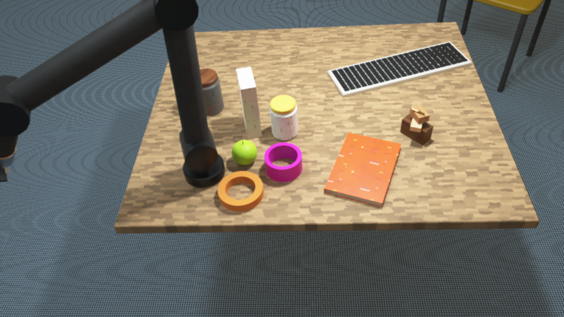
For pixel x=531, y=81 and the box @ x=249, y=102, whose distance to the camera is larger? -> pixel x=531, y=81
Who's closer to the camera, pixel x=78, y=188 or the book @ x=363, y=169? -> book @ x=363, y=169
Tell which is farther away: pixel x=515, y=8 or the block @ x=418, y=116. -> pixel x=515, y=8
